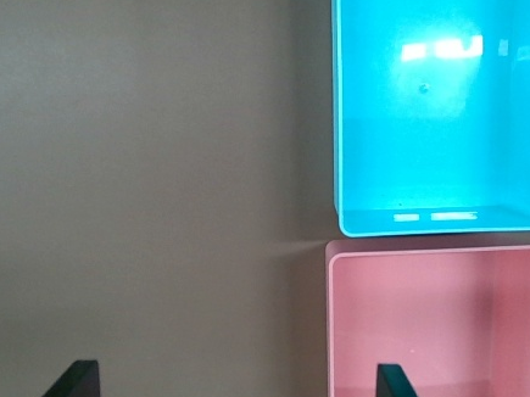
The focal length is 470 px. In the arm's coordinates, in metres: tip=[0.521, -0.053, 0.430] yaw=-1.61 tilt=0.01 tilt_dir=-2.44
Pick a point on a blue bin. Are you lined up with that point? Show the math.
Blue bin: at (453, 223)
Spot straight below the gripper: (259, 209)
Offset right in the picture ≈ 0.218 m
Offset up in the picture ≈ -0.010 m
Picture right, in the arm's axes = (cos(yaw), sin(yaw)) = (cos(-1.61), sin(-1.61)) = (-0.039, -0.999)
Picture up, in the arm's axes = (-sin(yaw), cos(yaw)) = (0.999, -0.039)
Move = offset right · picture right + offset up · picture up = 0.218 · (-0.039, -0.999) + (-0.010) · (0.999, -0.039) = (-0.018, -0.217) m
Goal = tip + move = (0.521, -0.053) + (-0.018, -0.217) = (0.503, -0.270) m
Distance to move = √((-0.018)² + (-0.217)²) = 0.218 m
Lined up (within 0.02 m)? 0.218 ≥ 0.02, so no
